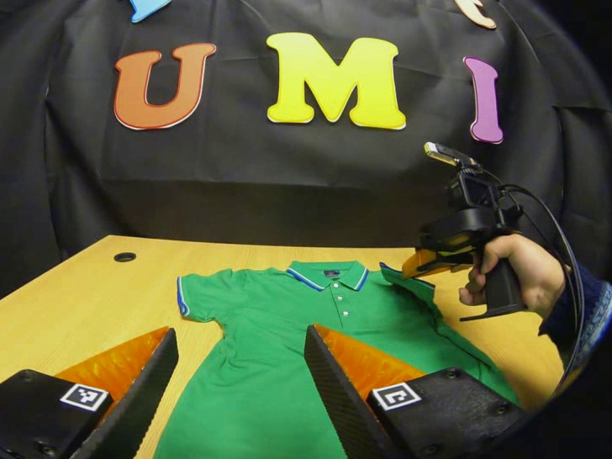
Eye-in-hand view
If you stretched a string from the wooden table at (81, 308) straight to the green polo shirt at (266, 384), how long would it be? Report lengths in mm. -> approx. 310 millimeters
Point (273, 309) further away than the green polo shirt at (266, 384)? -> yes
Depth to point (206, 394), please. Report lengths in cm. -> approx. 21.5 centimeters
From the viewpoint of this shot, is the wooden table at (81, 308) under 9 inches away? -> no
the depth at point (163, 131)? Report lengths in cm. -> approx. 55.6 centimeters
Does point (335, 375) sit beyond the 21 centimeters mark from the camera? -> no
